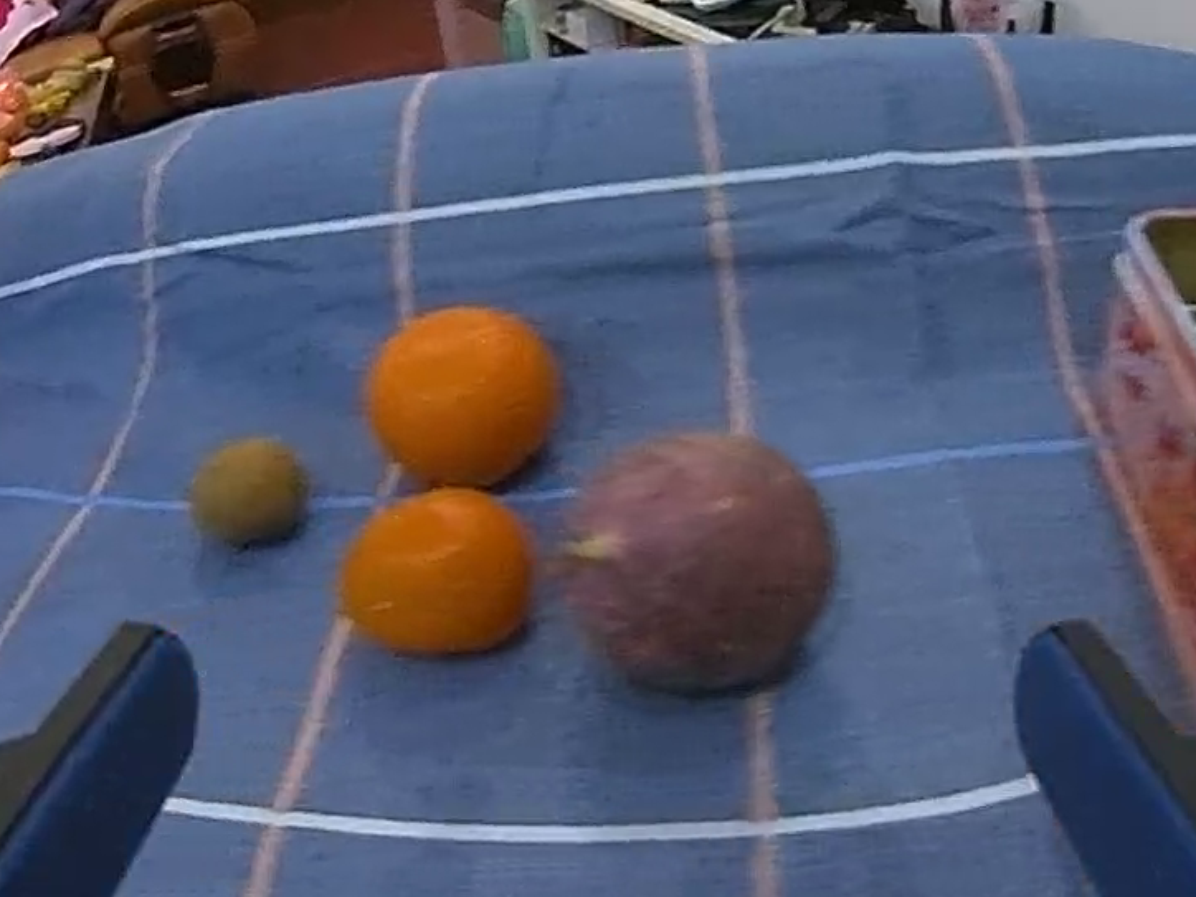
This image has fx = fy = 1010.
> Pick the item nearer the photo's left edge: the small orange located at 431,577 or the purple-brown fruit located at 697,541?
the small orange
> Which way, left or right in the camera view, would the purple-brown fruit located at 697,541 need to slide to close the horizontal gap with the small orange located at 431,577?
left
